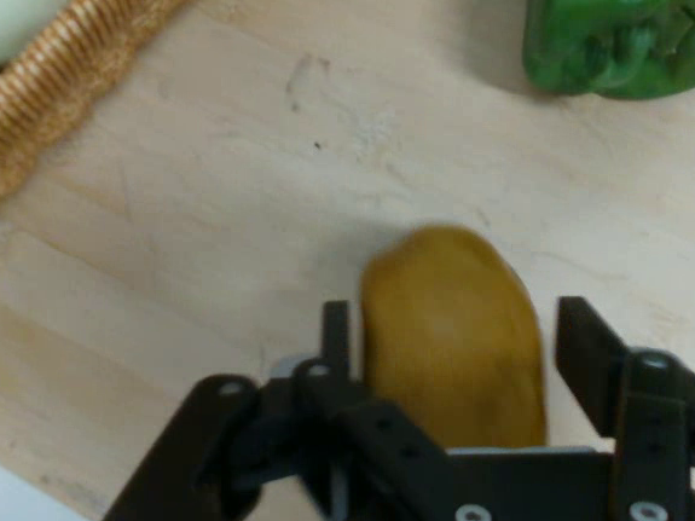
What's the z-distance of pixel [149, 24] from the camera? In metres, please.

0.238 m

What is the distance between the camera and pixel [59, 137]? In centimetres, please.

24.4 cm

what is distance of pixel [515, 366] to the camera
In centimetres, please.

17.8 cm

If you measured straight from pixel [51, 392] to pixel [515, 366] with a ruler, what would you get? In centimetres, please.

15.2 cm

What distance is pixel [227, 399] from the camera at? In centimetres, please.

13.4 cm

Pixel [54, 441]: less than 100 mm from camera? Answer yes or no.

no

